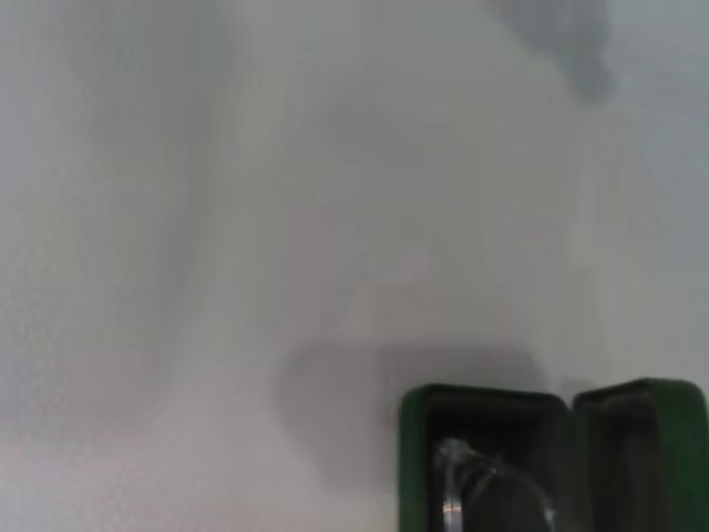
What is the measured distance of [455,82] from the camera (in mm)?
295

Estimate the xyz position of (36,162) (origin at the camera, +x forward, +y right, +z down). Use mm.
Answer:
(222, -107, -34)

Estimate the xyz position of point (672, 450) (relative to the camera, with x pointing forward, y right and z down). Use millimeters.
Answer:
(188, 86, 51)

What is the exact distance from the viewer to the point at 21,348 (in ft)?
0.679

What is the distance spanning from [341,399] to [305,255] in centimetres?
5.4

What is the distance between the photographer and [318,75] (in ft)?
0.885

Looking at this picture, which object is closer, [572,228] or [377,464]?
[377,464]

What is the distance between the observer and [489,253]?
279 millimetres

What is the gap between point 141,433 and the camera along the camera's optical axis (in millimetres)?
213

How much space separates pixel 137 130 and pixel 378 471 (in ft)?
0.482

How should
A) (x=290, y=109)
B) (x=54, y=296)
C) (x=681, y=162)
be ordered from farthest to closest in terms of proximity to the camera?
(x=681, y=162) > (x=290, y=109) > (x=54, y=296)

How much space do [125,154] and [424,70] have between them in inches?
5.15

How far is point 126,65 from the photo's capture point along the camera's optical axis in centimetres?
24.2

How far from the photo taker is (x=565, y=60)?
0.326 meters

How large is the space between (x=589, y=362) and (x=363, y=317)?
104mm

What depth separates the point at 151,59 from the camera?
0.246m

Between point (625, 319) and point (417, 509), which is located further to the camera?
point (625, 319)
